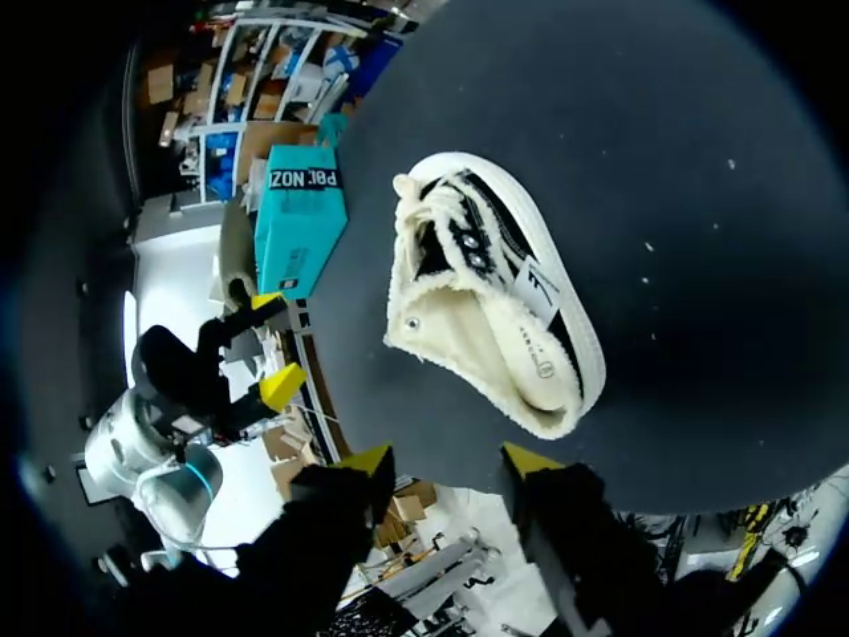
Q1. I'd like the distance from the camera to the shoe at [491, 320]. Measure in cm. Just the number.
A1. 22.2

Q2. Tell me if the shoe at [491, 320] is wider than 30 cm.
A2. No

